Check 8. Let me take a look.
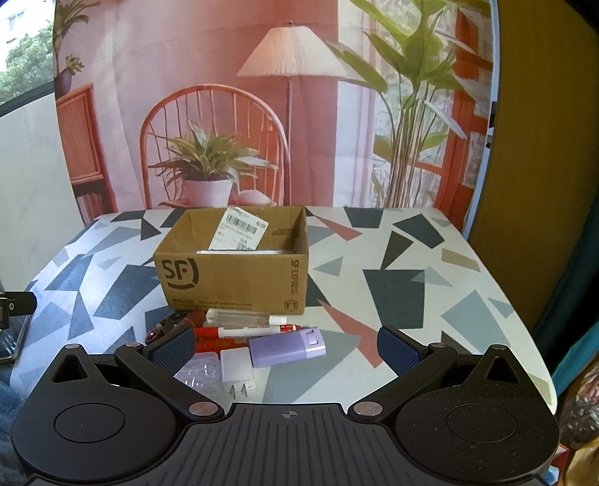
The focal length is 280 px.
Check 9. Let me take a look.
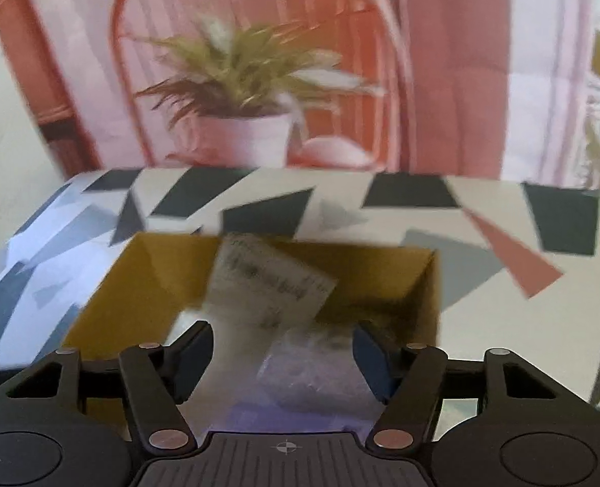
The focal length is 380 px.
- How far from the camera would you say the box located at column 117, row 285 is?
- about 24.1 cm
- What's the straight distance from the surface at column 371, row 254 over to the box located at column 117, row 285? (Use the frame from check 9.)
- about 17.0 cm
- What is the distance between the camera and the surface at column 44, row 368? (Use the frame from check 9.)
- about 7.2 cm
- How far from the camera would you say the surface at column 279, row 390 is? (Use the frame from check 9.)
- about 22.6 cm
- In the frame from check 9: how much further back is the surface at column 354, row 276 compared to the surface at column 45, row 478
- about 18.6 cm
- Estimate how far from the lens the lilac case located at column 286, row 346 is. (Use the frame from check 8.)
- about 32.3 cm
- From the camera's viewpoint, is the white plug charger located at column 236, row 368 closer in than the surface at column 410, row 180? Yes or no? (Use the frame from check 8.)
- yes
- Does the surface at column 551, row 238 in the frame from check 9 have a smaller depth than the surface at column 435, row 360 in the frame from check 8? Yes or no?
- no
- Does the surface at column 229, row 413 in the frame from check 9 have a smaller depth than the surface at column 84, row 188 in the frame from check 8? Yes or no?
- yes
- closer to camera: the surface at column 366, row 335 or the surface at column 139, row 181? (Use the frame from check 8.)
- the surface at column 366, row 335
